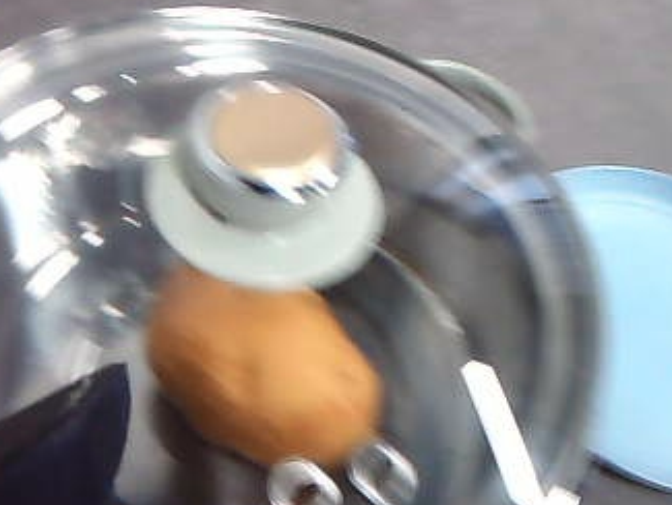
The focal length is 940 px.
can u tell if the brown potato is left or right of gripper
Use a full sentence.
Answer:
To bring the tool in line with the brown potato, nudge it left.
Approach-axis distance from fingertips to the brown potato, please. Use a full sentence.
Answer:
Depth-wise, along the approach, the brown potato lies in front of the fingers by 178 millimetres.
